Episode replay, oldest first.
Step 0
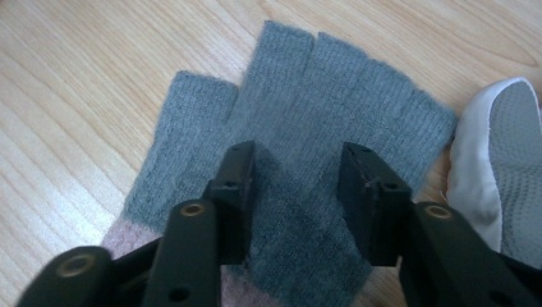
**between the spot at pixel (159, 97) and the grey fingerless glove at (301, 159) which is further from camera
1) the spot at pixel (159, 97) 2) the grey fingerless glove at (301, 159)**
1) the spot at pixel (159, 97)

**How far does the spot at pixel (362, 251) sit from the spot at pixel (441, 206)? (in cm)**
2.3 cm

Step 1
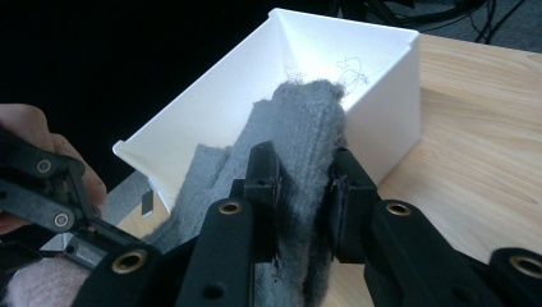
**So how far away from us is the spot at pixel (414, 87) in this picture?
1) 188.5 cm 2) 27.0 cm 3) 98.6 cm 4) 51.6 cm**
2) 27.0 cm

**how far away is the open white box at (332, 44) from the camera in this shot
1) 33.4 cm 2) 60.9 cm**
1) 33.4 cm

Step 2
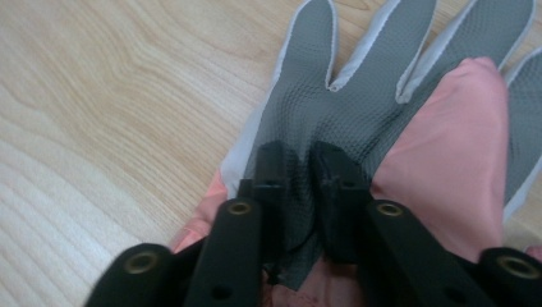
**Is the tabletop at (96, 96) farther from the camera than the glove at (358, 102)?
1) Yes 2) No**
1) Yes

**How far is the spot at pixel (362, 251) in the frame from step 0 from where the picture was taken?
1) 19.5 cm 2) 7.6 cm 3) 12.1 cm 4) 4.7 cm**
2) 7.6 cm

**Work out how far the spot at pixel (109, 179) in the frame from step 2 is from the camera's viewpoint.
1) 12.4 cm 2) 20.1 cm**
1) 12.4 cm

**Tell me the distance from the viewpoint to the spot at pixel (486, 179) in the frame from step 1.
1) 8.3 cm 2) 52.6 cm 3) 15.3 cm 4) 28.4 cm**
4) 28.4 cm

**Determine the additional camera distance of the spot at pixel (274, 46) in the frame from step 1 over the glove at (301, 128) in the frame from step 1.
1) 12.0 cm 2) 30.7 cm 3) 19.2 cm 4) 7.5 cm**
2) 30.7 cm

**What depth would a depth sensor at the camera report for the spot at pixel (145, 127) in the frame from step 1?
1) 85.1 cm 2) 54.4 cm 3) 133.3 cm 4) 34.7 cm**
4) 34.7 cm

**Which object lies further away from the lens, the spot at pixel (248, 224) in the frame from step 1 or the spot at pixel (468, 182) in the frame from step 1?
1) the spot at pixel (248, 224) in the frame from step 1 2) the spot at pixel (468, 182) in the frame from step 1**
2) the spot at pixel (468, 182) in the frame from step 1

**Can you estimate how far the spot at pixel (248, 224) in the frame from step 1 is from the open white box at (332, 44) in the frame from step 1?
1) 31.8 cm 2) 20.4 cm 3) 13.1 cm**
1) 31.8 cm

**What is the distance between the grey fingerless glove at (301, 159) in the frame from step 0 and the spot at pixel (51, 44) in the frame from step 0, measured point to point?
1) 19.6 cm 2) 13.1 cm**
2) 13.1 cm

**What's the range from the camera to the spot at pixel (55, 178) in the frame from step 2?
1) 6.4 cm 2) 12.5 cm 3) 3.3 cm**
2) 12.5 cm

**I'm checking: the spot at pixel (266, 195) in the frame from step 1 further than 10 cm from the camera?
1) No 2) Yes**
1) No

